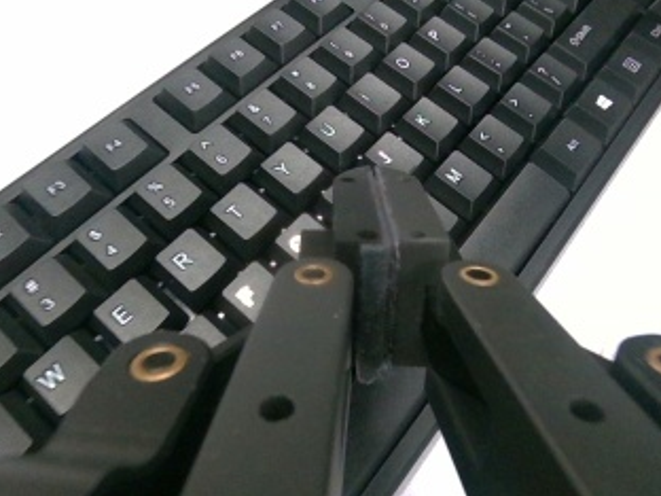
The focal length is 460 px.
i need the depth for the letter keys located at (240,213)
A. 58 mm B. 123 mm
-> B. 123 mm
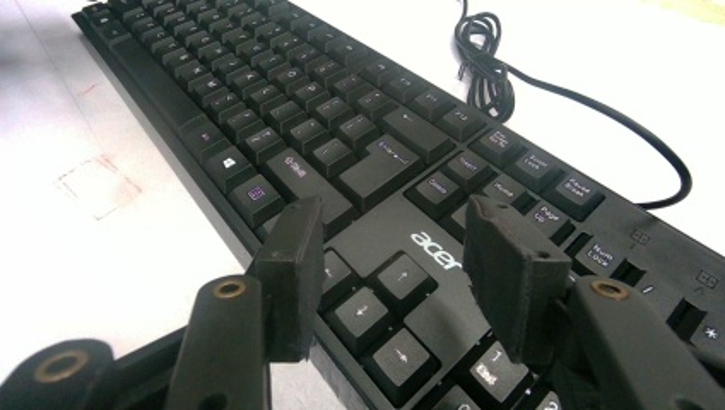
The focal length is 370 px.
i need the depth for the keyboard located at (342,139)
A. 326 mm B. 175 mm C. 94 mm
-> B. 175 mm
